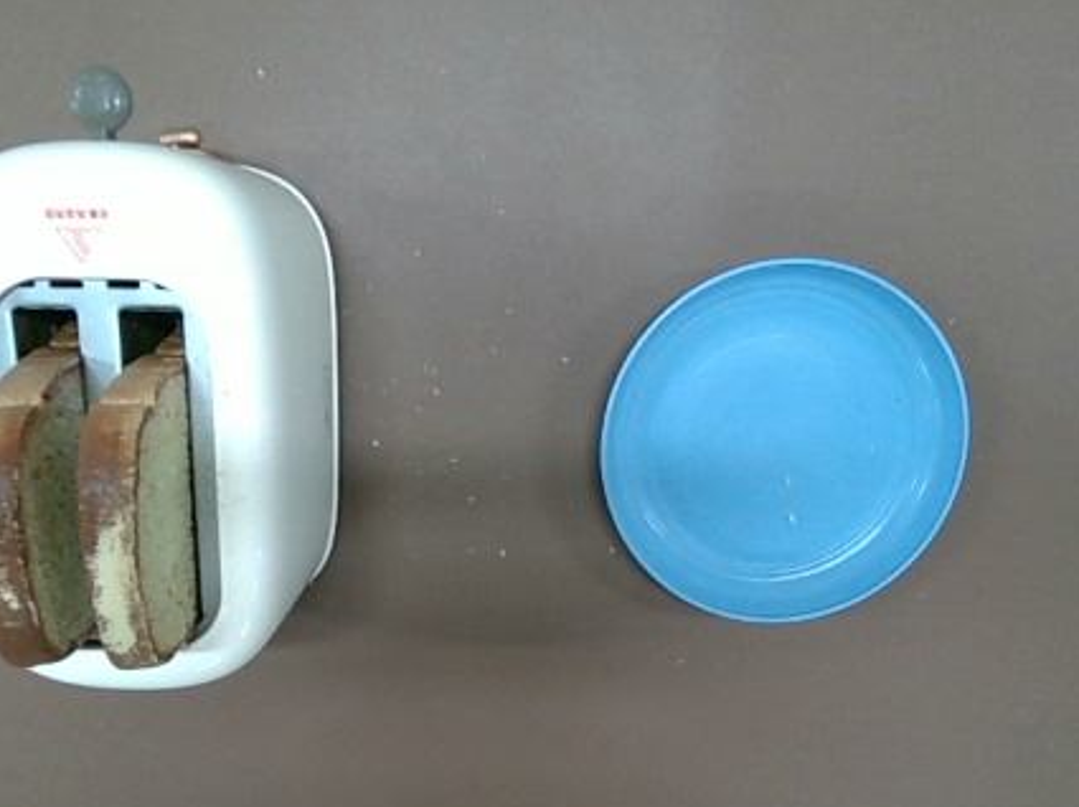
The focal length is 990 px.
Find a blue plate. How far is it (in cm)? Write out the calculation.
Pixel: (785, 425)
Edges: (602, 440), (968, 440)
Span in the image = 968 − 602 = 366 px
Actual span ≈ 19.9 cm
Distance = focal length × actual span ÷ span in the image = 990 × 19.9 ÷ 366 = 53.8 cm
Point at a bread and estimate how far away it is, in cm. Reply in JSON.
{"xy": [19, 442], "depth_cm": 32.9}
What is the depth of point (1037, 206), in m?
0.52
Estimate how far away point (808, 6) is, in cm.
49.4
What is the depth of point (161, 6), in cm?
49.4
